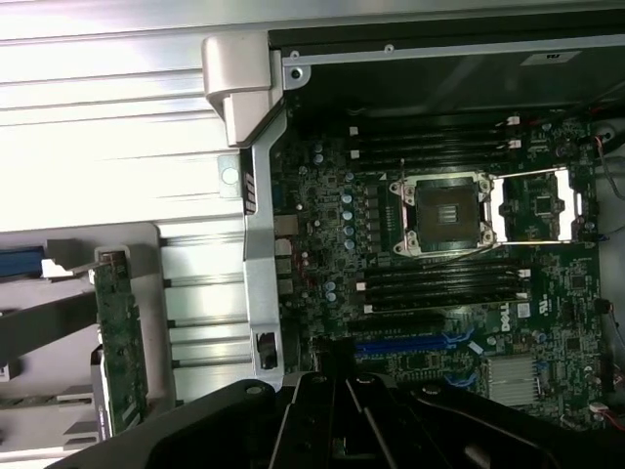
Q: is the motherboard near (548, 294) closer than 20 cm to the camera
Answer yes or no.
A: no
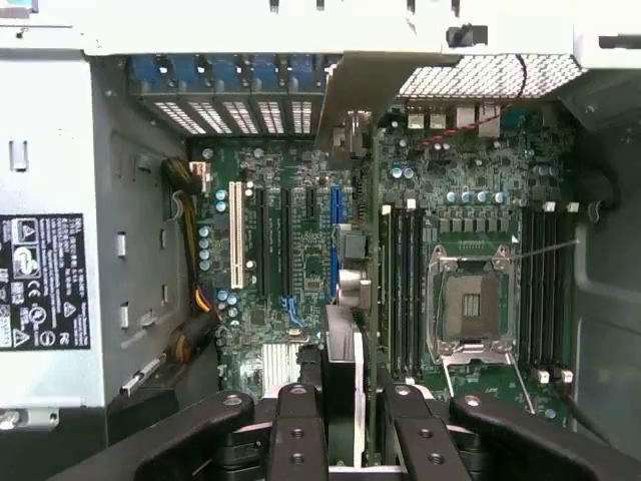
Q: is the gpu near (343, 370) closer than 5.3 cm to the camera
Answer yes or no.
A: no
